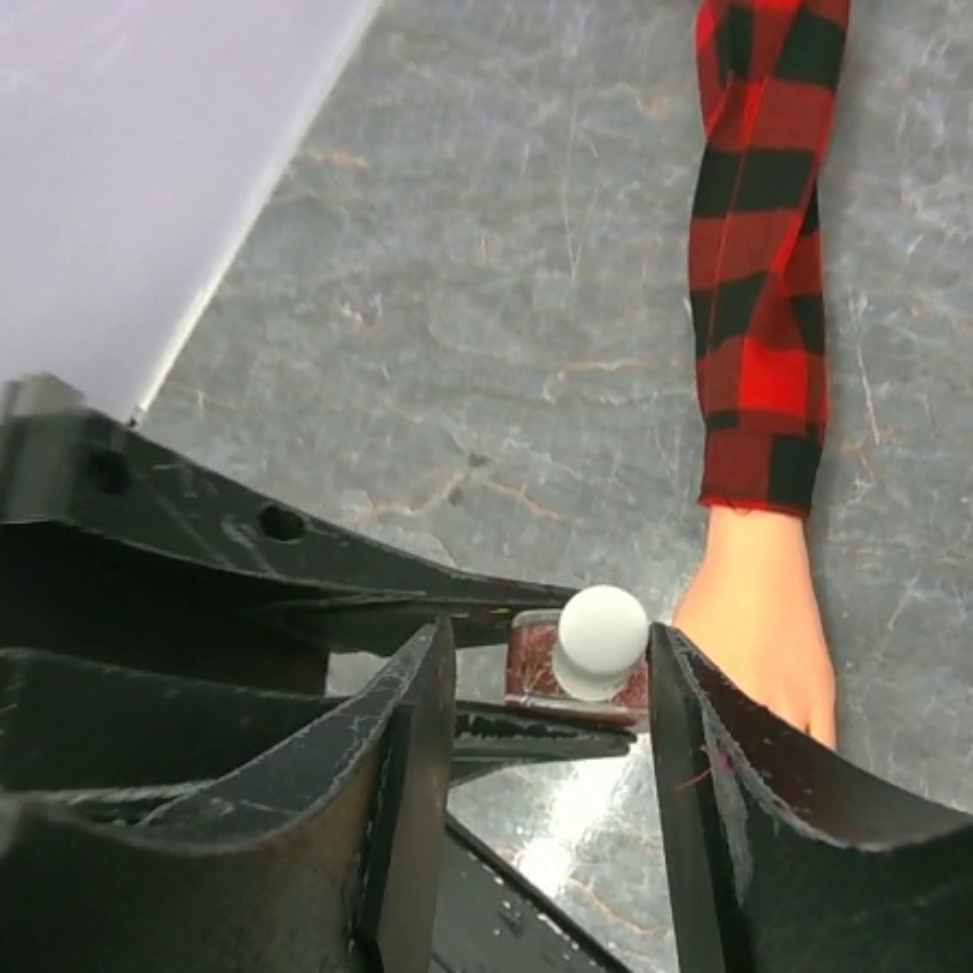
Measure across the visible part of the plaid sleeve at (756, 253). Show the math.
Physical size ≈ 7.4 cm
Edge pixels: (689, 250), (822, 257)
Size in the image = √((822 − 689)² + (257 − 250)²) = 133 px
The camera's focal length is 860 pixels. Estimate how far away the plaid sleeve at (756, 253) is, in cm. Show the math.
Depth = focal length × physical size / size in the image = 860 × 7.4 / 133 = 47.8 cm
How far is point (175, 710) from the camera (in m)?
0.142
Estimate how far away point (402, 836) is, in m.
0.093
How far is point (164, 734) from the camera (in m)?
0.140
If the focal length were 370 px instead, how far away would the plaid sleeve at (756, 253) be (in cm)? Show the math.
Depth = focal length × physical size / size in the image = 370 × 7.4 / 133 = 20.6 cm
